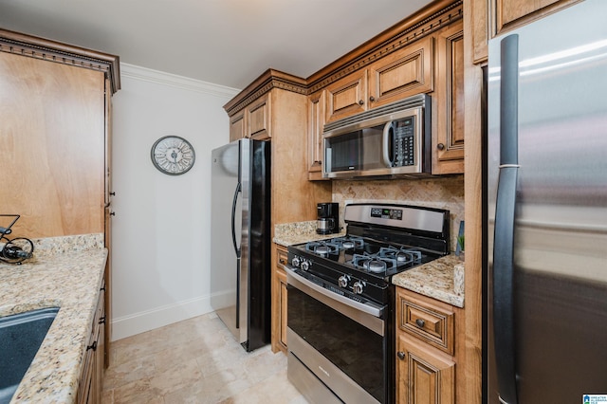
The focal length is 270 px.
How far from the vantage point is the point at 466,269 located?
1011 millimetres

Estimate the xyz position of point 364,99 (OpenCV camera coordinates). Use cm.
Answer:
(43, -72, 187)

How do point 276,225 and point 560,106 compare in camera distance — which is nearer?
point 560,106

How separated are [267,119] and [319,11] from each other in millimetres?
873

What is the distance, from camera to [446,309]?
1108 millimetres

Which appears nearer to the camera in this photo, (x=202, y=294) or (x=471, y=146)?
(x=471, y=146)

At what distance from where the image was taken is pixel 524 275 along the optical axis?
2.48 feet

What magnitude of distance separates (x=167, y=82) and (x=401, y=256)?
2713 millimetres

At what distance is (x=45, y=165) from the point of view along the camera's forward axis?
1.72 meters

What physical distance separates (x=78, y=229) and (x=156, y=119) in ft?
4.36

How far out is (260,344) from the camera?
2.31 metres

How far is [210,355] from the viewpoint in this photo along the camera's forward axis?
7.38ft

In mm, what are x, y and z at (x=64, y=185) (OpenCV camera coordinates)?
(-1590, -110, 1772)

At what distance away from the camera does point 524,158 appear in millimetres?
751

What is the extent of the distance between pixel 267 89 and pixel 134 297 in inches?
92.3

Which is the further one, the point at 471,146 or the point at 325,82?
the point at 325,82

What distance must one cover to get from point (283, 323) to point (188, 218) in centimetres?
153

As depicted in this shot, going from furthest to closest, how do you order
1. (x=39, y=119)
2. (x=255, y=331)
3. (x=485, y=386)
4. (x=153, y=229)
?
(x=153, y=229) → (x=255, y=331) → (x=39, y=119) → (x=485, y=386)

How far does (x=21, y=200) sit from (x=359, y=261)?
2120mm

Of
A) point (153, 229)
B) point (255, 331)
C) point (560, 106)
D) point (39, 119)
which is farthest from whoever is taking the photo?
point (153, 229)

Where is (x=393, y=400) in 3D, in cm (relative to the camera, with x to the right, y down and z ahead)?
(43, 96, 129)

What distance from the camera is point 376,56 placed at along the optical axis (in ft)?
5.82

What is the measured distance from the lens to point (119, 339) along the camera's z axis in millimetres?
2484
